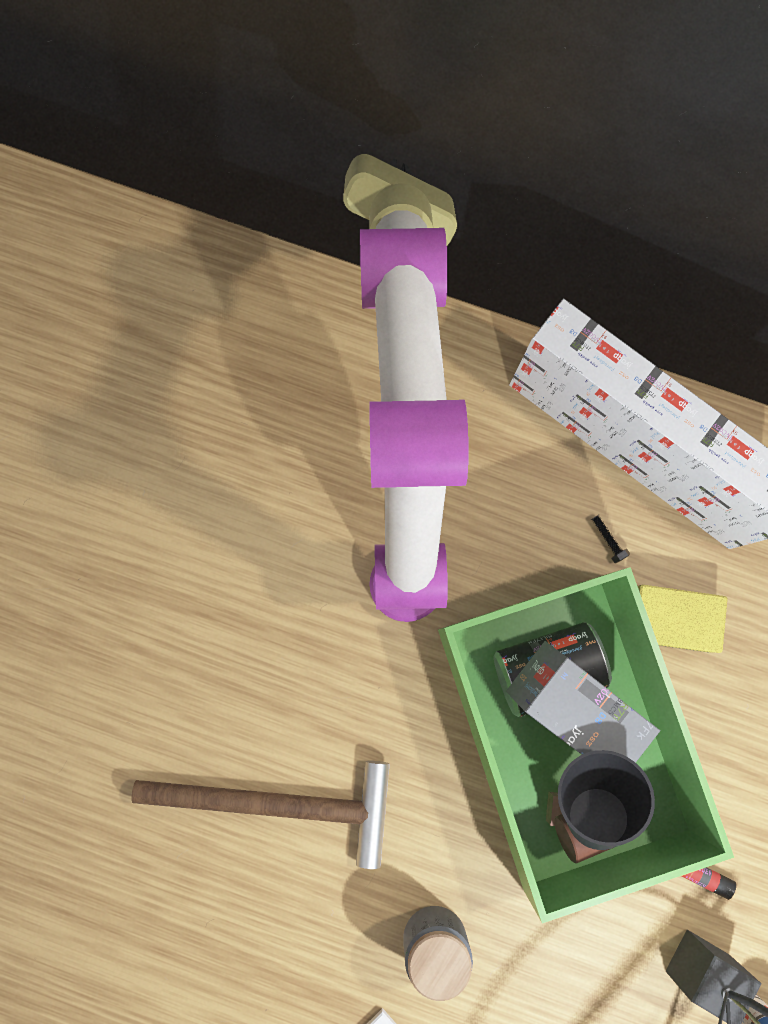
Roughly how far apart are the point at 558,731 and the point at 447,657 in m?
0.174

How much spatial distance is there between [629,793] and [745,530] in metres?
0.300

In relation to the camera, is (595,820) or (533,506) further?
(533,506)

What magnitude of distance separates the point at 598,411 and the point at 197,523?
465mm

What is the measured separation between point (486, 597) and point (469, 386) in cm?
24.7

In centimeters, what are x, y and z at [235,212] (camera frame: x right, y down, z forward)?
(-21.6, -43.5, 141.7)

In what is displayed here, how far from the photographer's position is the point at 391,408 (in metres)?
0.687

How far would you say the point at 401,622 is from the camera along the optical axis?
3.627ft

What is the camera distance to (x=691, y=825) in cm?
105.4

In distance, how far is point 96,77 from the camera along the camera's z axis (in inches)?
45.46

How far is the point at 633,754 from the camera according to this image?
97.3 cm

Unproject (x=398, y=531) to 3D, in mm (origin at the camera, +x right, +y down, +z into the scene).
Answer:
(12, 16, 802)

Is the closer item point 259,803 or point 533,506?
point 259,803

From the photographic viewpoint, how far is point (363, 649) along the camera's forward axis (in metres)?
1.101

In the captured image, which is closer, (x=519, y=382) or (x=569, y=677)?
(x=569, y=677)

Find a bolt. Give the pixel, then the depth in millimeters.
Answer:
(611, 541), 1105 millimeters

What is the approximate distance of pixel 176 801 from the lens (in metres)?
1.055

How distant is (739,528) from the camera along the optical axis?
1034 millimetres
